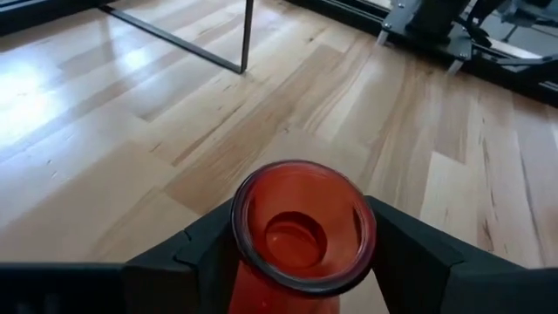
Prompt: How far am I from the red vase, measured at the fingertips?
(A) 1 cm
(B) 2 cm
Response: A

